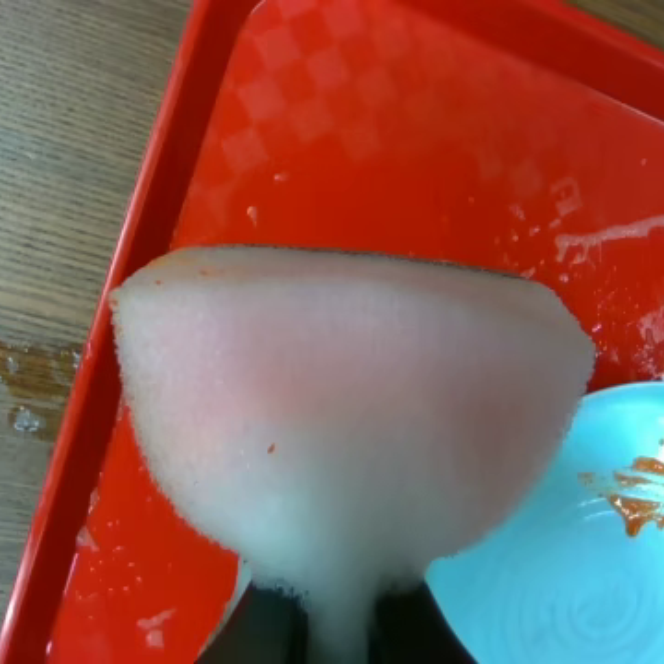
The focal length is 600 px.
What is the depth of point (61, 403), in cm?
19.3
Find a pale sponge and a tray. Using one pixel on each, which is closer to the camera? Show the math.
Pale sponge: at (355, 384), depth: about 7.5 cm
Tray: at (465, 131), depth: about 21.0 cm
Comparison: 7.5 < 21.0
Closer: pale sponge
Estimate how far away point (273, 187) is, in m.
0.199
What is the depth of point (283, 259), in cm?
8.3
